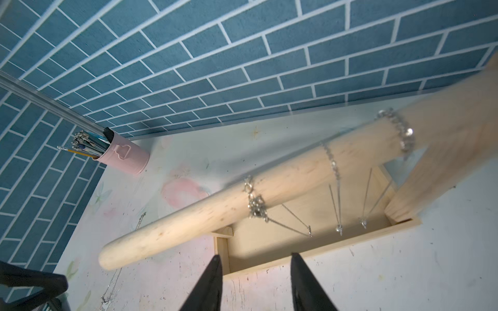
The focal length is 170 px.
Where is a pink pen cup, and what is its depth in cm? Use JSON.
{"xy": [123, 156], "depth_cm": 52.3}
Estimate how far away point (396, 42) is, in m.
0.28
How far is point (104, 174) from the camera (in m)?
0.68
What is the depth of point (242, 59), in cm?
34.7
